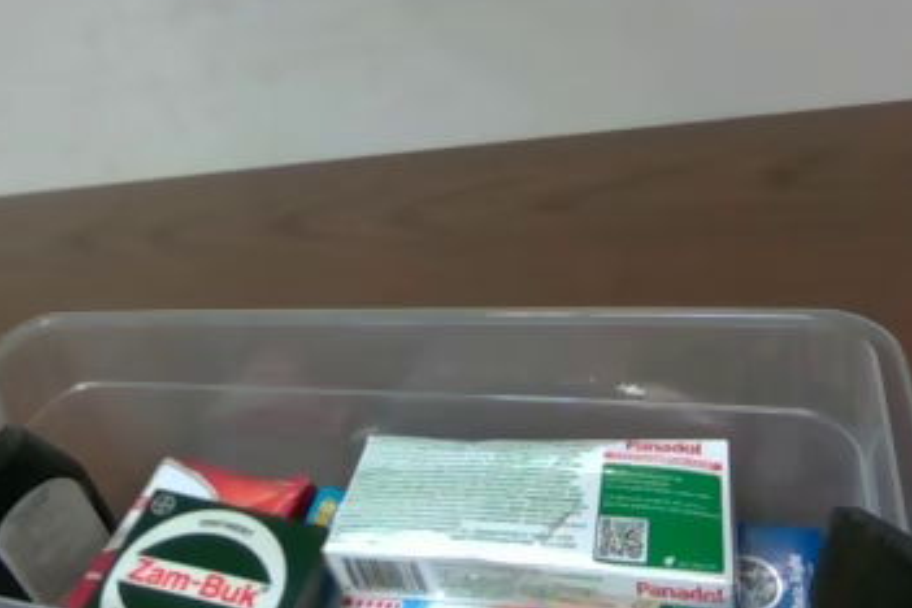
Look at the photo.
The fingertips lie closer to one of the dark bottle at pixel x=29, y=492 and the barcode at pixel x=378, y=575: the barcode.
The horizontal offset in the image from the tool tip to the white Panadol box at pixel x=578, y=526 is five centimetres to the right.
The approach-axis offset between the TCP and the white Panadol box at pixel x=578, y=526 is eleven centimetres.
